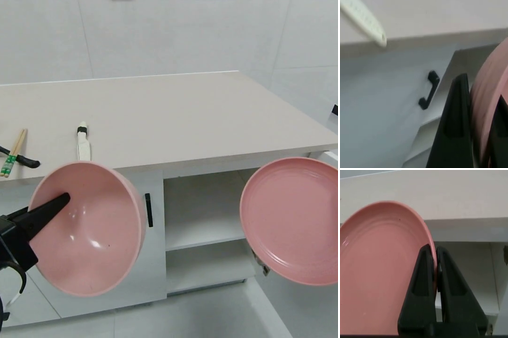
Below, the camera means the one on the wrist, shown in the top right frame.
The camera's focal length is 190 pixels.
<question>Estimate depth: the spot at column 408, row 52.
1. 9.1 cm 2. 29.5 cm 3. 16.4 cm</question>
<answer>2. 29.5 cm</answer>
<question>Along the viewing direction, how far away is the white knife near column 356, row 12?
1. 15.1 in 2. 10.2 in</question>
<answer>2. 10.2 in</answer>
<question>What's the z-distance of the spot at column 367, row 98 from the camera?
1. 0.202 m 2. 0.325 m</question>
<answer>2. 0.325 m</answer>
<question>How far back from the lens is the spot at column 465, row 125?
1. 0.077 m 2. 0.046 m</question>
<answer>1. 0.077 m</answer>
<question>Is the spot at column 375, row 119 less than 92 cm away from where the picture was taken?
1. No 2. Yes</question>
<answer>2. Yes</answer>
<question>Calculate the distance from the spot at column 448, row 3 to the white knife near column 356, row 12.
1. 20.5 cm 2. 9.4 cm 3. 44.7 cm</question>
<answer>1. 20.5 cm</answer>
